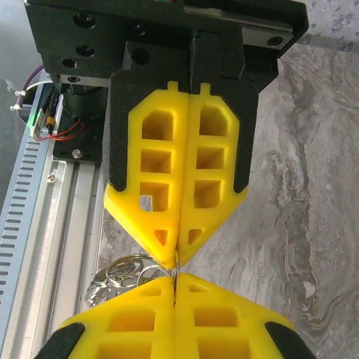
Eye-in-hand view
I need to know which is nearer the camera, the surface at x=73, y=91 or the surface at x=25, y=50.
surface at x=73, y=91

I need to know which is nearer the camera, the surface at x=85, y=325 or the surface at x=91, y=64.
surface at x=85, y=325

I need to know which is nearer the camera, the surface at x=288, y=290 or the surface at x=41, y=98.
surface at x=288, y=290

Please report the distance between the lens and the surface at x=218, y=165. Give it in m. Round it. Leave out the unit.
0.11

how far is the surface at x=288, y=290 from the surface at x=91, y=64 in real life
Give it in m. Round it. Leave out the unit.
0.40

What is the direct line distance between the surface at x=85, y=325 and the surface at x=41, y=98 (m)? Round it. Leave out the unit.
0.48

